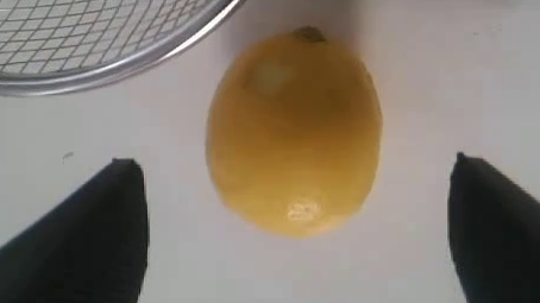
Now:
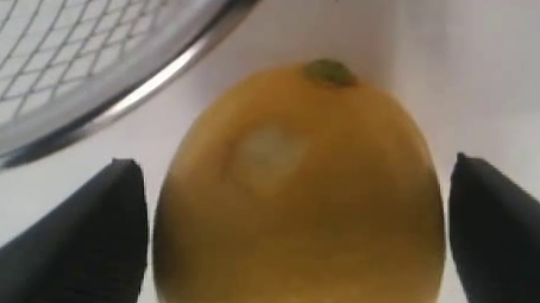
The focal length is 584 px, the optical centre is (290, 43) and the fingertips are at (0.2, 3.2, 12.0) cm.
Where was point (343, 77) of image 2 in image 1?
[316, 36]
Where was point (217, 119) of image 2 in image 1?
[243, 62]
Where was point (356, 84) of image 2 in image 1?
[324, 40]
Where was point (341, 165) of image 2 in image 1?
[312, 80]
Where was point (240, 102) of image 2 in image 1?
[257, 52]
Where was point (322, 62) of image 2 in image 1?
[305, 28]
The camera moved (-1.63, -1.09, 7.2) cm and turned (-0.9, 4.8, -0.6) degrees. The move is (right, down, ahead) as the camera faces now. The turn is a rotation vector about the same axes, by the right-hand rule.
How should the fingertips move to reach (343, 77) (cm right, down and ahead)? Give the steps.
Same point in image 1: (316, 36)
Lens distortion: small
Without the rotation = (316, 36) rotated by (0.9, -4.8, 0.6) degrees = (267, 27)
Shift in x = 267 - 343 = -76 px
Pixels from centre = 267 - 290 = -23 px
Depth = (focal length * move right - pixels from centre * move ahead) / shift = (584 * (-1.63) - (-23) * 7.2) / (-76) = (-951.92 - (-165.6)) / (-76) = -786.32 / (-76) = 10.3 cm
Right of the camera = (x - centre x) * depth / focal length = (343 - 290) * 10.3 / 584 = 0.9 cm
Down from the camera = (y - centre y) * depth / focal length = (77 - 43) * 10.3 / 584 = 0.6 cm
Offset = (right, down, depth) - fingertips = (0.9, 0.6, 10.3) - (0.2, 3.2, 12.0) = (0.7, -2.6, -1.7) cm
Is that point where the fingertips would close? no
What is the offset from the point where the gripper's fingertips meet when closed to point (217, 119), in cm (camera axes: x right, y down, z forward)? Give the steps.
Same point in image 1: (243, 62)
Lens distortion: small
Without the rotation = (243, 62) rotated by (0.9, -4.8, 0.6) degrees = (193, 52)
Shift in y = 52 - 119 = -67 px
Pixels from centre = 52 - 43 = 9 px
Depth = (focal length * move down - pixels from centre * move ahead) / shift = (584 * (-1.09) - 9 * 7.2) / (-67) = (-636.56 - 64.8) / (-67) = -701.36 / (-67) = 10.5 cm
Right of the camera = (x - centre x) * depth / focal length = (217 - 290) * 10.5 / 584 = -1.3 cm
Down from the camera = (y - centre y) * depth / focal length = (119 - 43) * 10.5 / 584 = 1.4 cm
Offset = (right, down, depth) - fingertips = (-1.3, 1.4, 10.5) - (0.2, 3.2, 12.0) = (-1.5, -1.8, -1.5) cm
Is that point where the fingertips would close? no
